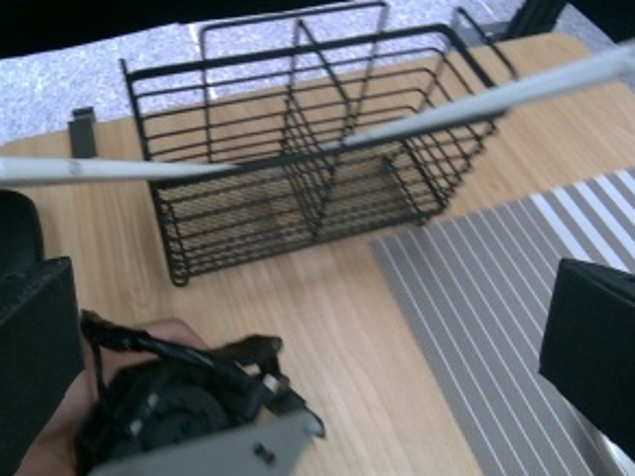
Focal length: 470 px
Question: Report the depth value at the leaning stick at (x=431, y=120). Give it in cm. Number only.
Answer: 28.4

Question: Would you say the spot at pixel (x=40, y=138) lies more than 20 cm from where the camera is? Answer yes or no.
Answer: yes

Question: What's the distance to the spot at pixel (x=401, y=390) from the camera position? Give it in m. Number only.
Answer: 0.312

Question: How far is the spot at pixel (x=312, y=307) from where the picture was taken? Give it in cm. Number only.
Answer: 33.3

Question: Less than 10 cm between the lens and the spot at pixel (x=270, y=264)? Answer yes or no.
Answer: no

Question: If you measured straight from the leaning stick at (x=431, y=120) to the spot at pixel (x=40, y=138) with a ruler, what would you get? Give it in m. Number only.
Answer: 0.316

